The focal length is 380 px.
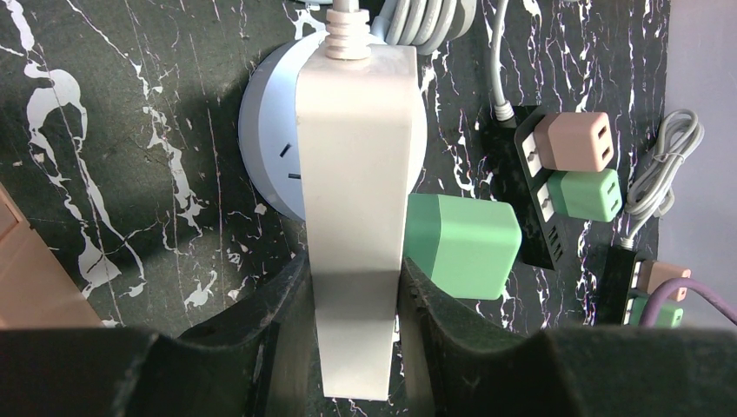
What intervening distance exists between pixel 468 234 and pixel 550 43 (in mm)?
291

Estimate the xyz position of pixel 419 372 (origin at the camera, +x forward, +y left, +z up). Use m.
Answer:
(0.090, -0.014, -0.038)

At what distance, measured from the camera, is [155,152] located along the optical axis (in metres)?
0.175

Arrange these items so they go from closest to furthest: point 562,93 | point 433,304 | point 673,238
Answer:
1. point 433,304
2. point 562,93
3. point 673,238

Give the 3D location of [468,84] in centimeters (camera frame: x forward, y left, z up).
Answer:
(29.0, -8.2, 9.9)

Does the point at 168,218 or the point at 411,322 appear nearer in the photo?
the point at 411,322

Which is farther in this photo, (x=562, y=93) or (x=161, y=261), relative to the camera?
(x=562, y=93)

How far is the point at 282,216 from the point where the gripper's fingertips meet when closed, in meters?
0.082

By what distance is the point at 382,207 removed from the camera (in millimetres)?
109

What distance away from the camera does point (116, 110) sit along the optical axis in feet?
0.536

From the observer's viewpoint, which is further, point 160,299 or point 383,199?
point 160,299

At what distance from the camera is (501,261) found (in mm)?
151

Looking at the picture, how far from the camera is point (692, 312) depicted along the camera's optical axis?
0.649 meters

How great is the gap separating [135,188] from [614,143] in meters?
0.506

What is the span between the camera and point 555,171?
319mm

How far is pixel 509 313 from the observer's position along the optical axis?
37.5cm

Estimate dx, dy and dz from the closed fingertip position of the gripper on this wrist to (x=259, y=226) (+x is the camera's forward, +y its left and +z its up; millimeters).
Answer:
(61, 55, 10)

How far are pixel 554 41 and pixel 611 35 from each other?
118mm

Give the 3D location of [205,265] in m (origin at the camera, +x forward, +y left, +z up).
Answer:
(0.196, 0.082, -0.028)

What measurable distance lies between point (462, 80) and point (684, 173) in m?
0.517

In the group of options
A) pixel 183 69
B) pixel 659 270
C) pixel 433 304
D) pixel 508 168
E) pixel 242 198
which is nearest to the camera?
pixel 433 304

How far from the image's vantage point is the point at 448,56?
273 millimetres

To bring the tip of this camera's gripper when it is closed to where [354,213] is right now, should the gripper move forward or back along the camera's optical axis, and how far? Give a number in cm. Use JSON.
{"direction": "back", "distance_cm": 3.9}

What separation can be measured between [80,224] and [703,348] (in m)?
0.201

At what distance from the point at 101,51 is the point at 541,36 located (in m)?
0.339

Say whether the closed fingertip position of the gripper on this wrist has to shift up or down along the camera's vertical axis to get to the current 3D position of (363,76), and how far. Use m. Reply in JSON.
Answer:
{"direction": "up", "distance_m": 0.052}

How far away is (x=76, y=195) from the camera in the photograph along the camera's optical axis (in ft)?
0.525
